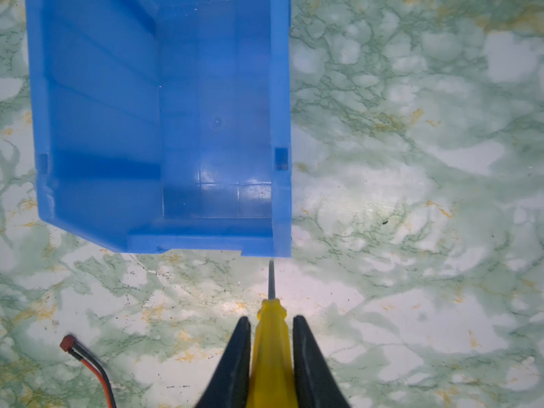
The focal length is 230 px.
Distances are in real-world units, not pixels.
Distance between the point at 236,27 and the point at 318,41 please About 81 mm.
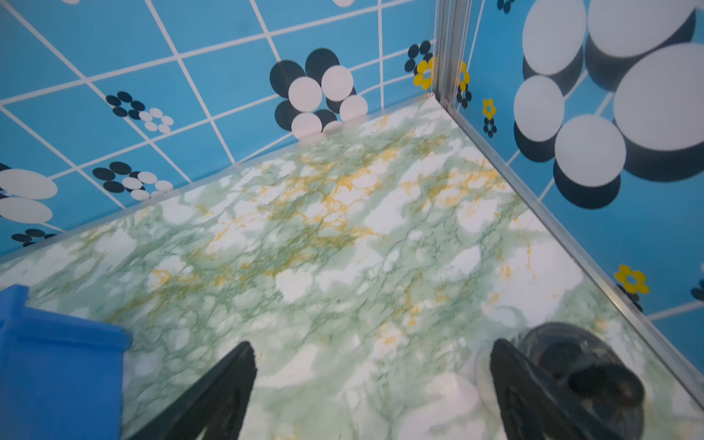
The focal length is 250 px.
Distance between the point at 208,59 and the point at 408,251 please About 364 mm.
